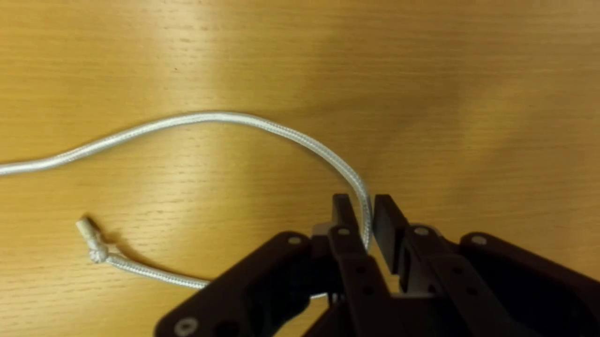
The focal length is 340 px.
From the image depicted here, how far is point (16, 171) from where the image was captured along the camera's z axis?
20.2 cm

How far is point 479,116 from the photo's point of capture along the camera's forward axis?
0.777ft

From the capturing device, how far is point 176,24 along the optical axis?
198 millimetres

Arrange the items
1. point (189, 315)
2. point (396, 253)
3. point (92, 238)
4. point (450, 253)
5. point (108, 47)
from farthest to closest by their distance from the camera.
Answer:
point (92, 238), point (108, 47), point (396, 253), point (450, 253), point (189, 315)

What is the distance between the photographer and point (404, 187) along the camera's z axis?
243 millimetres

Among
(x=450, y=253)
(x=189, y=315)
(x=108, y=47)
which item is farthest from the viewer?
(x=108, y=47)

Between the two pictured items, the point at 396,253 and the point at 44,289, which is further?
the point at 44,289

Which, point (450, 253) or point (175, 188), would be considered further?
point (175, 188)

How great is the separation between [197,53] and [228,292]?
6.11 inches

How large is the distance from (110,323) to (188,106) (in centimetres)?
16.0

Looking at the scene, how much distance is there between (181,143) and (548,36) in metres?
0.251

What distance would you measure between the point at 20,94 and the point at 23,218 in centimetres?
7.6

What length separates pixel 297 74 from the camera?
0.701ft

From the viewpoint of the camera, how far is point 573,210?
0.266 meters

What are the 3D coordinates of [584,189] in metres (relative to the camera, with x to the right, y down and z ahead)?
(0.217, 0.015, 0.263)

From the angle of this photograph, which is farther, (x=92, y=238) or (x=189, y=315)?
(x=92, y=238)

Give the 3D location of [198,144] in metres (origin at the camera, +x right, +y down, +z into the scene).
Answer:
(-0.064, -0.016, 0.217)

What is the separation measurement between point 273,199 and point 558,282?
16.3 centimetres

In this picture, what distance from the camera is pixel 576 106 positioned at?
24.5 cm

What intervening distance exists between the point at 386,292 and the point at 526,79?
0.218 m

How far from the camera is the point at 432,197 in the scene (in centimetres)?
24.8

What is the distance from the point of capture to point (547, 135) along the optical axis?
0.248 m

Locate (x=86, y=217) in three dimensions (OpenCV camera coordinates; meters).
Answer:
(-0.136, 0.030, 0.218)
